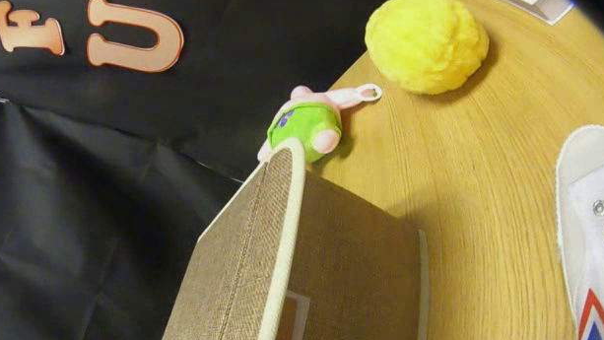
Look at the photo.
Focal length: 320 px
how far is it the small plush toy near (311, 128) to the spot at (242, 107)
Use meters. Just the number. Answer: 0.512
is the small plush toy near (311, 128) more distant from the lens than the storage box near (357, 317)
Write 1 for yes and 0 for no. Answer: 1
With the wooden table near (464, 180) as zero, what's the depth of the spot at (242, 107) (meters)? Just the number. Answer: 0.678
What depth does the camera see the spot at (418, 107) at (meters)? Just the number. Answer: 0.402
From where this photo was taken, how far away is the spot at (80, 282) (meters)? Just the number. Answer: 0.715
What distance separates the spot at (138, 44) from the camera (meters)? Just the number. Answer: 0.789
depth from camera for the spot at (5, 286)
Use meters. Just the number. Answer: 0.586
